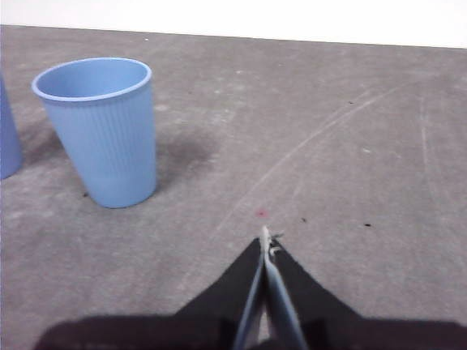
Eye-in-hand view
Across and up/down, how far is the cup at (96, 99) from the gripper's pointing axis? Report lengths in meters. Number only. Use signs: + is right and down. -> (-0.112, -0.032)
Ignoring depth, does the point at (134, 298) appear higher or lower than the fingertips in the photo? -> lower
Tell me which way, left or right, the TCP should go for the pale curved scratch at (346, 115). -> right
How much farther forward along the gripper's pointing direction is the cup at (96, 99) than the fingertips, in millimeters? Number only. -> 131
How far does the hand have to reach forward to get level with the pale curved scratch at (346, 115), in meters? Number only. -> 0.342
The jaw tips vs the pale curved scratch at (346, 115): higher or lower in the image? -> lower
